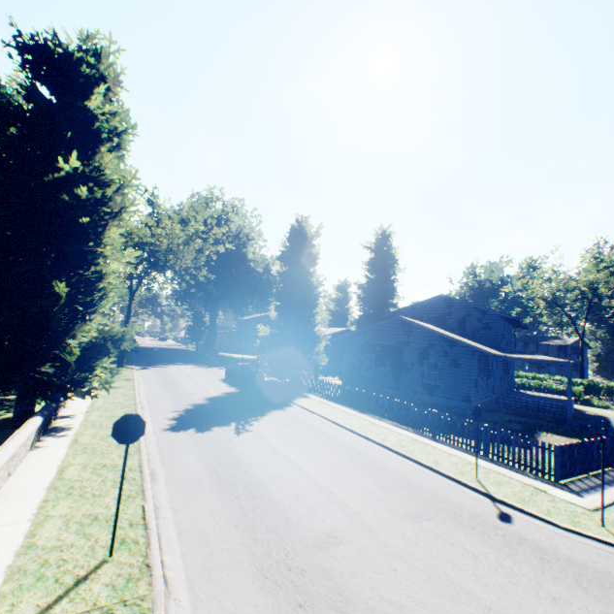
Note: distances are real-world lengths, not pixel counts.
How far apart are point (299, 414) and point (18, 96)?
4129cm

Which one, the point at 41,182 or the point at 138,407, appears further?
the point at 138,407

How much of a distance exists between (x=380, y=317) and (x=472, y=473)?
141 ft

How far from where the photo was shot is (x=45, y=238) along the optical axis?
11.6 meters

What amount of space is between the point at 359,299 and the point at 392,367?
30761 mm

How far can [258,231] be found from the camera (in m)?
57.6

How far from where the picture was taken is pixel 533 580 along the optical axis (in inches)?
226

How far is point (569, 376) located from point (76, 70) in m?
31.8

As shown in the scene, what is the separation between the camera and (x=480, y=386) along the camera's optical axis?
22.8 metres

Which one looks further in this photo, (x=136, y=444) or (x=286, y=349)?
(x=286, y=349)

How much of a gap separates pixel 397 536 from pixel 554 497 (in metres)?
6.09

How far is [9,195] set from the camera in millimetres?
11261

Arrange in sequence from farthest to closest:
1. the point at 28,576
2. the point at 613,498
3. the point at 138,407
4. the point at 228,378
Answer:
the point at 228,378 → the point at 138,407 → the point at 613,498 → the point at 28,576

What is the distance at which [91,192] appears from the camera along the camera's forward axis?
1225 centimetres

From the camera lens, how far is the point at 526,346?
72421 millimetres

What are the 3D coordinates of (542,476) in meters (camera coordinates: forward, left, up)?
(10.97, -8.34, -6.01)

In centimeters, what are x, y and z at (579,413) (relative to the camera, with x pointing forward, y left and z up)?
(2771, -2433, -955)

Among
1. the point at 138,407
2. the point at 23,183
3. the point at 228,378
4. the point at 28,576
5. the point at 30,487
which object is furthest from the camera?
the point at 228,378

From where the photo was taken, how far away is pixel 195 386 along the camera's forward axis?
22.6 m

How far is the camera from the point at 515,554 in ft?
21.3

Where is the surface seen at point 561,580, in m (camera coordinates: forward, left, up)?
(5.81, -4.76, -5.13)

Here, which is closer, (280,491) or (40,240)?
(280,491)

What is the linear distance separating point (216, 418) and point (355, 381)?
46.3ft
